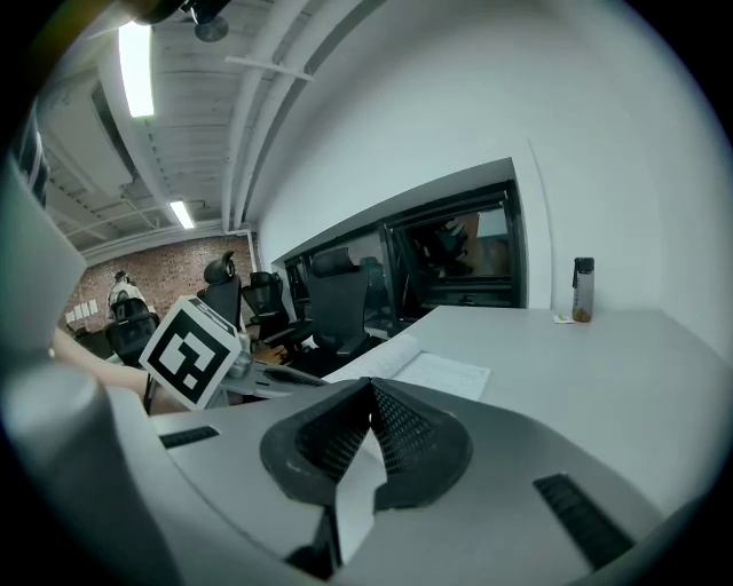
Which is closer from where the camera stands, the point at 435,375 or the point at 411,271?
the point at 435,375

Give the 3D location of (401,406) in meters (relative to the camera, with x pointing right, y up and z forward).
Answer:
(0.015, -0.052, 0.072)

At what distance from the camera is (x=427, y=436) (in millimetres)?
53

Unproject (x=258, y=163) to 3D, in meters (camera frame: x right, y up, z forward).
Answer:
(-1.466, 1.760, 1.731)

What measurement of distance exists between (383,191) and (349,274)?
0.552 meters

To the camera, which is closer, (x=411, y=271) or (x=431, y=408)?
(x=431, y=408)

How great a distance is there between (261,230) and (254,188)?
987 millimetres

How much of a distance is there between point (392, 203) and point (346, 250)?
0.414 meters

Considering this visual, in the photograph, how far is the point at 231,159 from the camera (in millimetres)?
1246

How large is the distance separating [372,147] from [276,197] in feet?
6.504

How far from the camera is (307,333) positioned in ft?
5.510

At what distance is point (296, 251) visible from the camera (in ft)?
7.395

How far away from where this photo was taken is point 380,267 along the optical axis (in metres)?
1.596

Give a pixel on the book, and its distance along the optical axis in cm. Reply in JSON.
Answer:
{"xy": [431, 372], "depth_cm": 33.4}

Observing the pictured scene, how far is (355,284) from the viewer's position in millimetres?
1104

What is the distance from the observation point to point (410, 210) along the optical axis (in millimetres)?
1113

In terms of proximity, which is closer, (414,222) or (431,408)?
(431,408)

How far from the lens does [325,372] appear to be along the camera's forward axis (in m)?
0.934
